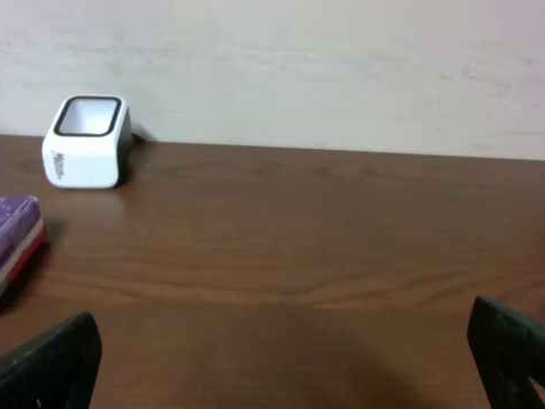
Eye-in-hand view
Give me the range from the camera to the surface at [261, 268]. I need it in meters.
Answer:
0.361 m
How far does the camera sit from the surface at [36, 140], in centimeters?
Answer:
58.3 cm
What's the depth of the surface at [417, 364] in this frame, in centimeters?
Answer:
27.9 cm
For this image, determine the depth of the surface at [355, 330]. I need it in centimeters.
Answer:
30.3 cm
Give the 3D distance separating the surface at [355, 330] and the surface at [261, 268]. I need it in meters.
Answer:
0.106 m
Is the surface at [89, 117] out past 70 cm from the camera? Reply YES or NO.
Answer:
NO
